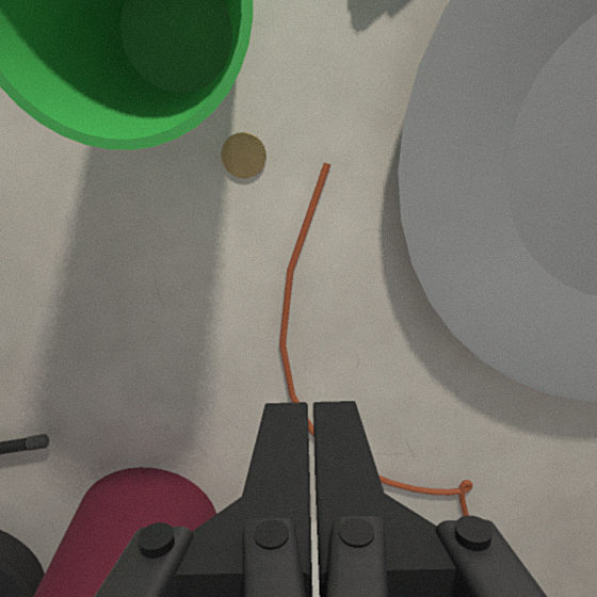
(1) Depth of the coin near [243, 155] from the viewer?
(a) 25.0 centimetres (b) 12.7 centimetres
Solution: a
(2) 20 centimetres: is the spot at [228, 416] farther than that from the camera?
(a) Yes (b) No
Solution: a
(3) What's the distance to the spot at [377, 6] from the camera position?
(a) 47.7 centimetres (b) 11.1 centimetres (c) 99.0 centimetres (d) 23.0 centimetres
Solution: d
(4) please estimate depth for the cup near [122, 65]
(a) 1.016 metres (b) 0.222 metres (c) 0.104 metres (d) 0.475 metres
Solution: b
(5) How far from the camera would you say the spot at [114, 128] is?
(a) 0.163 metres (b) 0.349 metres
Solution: a
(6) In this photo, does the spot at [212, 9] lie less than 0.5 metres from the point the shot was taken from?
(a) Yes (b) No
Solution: a
